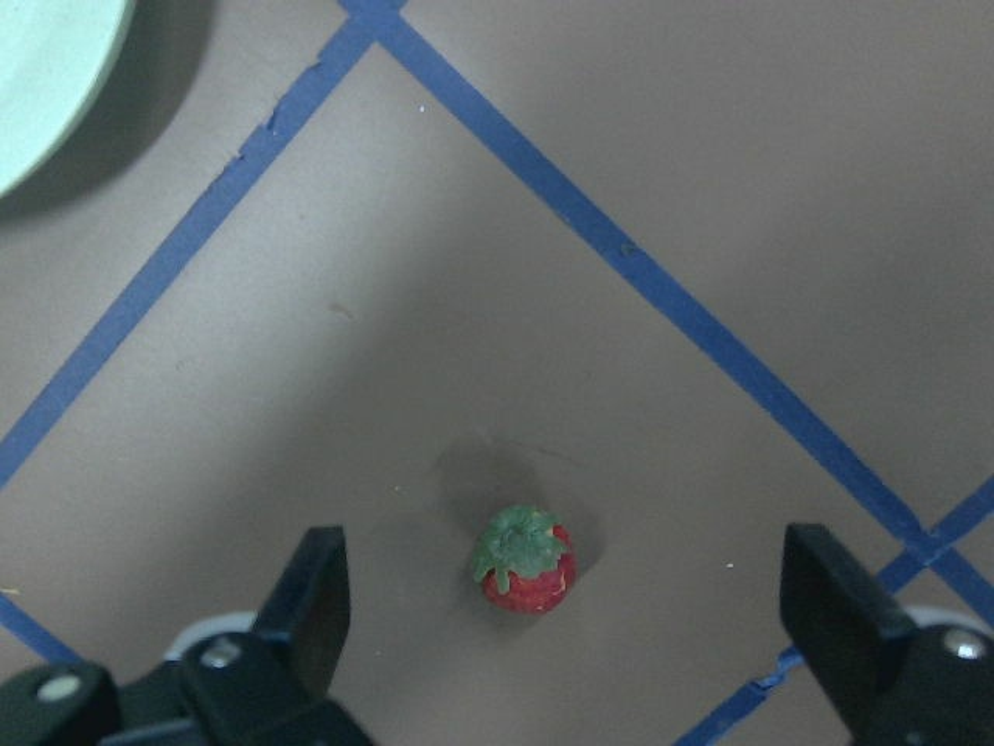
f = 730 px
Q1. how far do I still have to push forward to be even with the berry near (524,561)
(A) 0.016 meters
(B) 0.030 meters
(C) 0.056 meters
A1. (C)

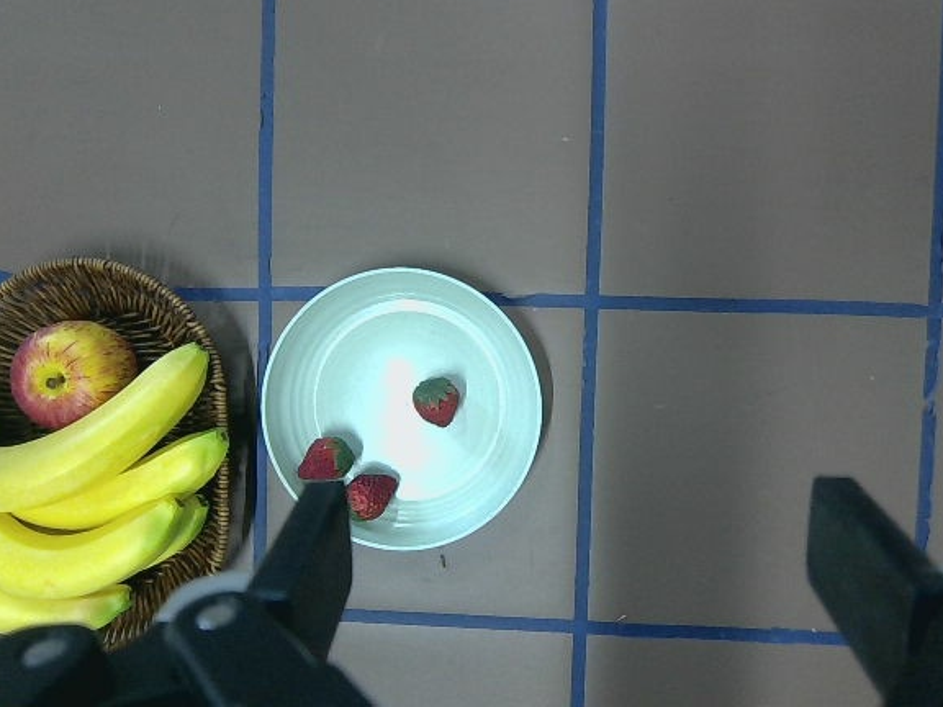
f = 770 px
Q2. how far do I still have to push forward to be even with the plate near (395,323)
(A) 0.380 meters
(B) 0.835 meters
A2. (A)

